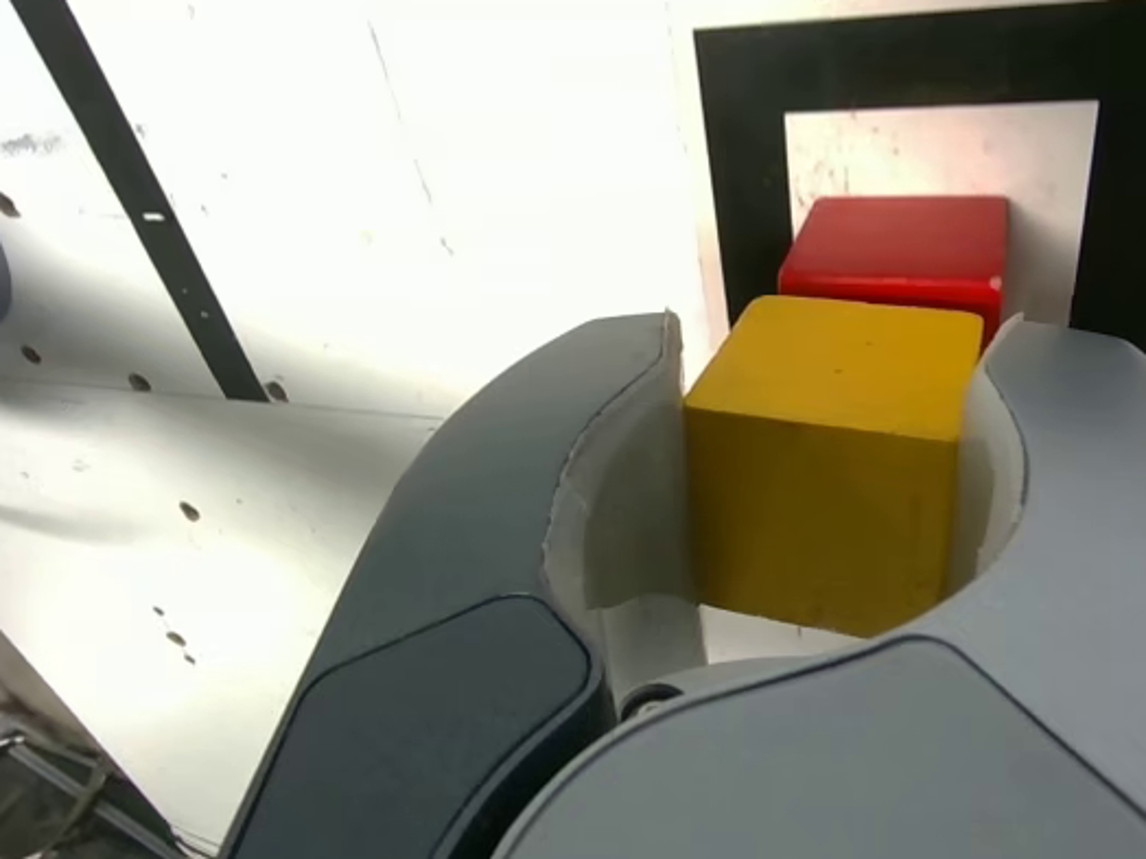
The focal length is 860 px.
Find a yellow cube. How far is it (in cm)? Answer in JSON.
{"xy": [786, 521], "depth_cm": 11.7}
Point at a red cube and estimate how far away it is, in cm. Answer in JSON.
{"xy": [932, 252], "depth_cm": 15.8}
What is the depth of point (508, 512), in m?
0.08
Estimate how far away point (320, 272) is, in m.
0.25
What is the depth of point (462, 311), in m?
0.24
